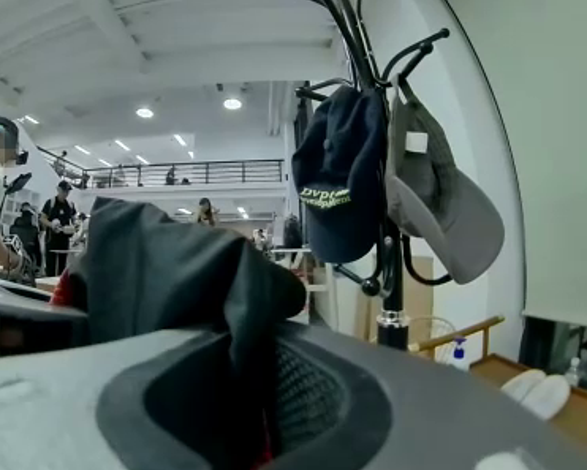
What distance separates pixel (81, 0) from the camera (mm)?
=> 747 mm
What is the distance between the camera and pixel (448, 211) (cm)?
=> 32.9 cm
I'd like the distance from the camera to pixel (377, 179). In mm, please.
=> 332 mm
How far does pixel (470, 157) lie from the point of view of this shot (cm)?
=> 83.4 cm
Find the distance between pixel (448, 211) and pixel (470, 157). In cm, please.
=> 74.5 cm
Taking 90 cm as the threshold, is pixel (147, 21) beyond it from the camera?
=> Yes
